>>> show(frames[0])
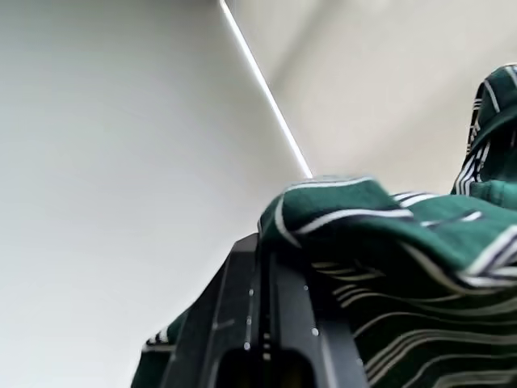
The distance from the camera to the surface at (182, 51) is 92.9 centimeters.
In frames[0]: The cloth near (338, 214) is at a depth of 6.6 centimeters.
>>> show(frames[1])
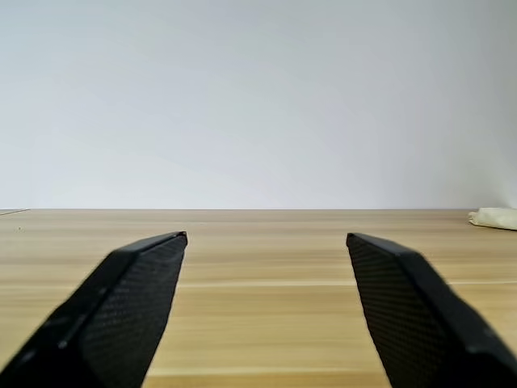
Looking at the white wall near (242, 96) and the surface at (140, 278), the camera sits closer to the surface at (140, 278).
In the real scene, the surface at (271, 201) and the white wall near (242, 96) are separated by 24.6 centimeters, point to point.
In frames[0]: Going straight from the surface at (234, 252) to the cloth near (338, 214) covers 3.2 centimeters.
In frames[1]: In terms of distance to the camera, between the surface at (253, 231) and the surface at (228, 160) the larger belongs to the surface at (228, 160).
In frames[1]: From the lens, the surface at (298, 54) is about 52.4 centimeters away.
